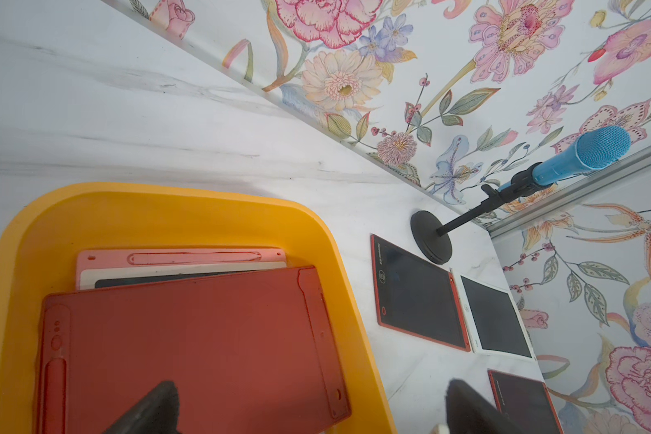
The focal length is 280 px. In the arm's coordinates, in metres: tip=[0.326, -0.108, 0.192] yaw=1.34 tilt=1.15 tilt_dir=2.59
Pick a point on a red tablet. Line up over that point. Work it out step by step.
Red tablet: at (196, 342)
Spot straight below the gripper: (195, 416)
Error right in the picture ≈ -0.011 m
Error up in the picture ≈ 0.047 m
Picture right, in the arm's axes = (cos(yaw), sin(yaw)) = (cos(1.34), sin(1.34)) = (0.229, 0.973)
Picture up, in the arm's axes = (-sin(yaw), cos(yaw)) = (-0.973, 0.229)
Move = error right * picture right + error up * picture up = -0.011 * (0.229, 0.973) + 0.047 * (-0.973, 0.229) = (-0.048, 0.000) m
Target = tip + move = (0.326, -0.108) + (-0.048, 0.000) = (0.278, -0.108) m
Distance to move = sqrt((-0.048)^2 + 0.000^2) = 0.048 m
Lined up already (within 0.02 m)? 0.048 >= 0.02, so no
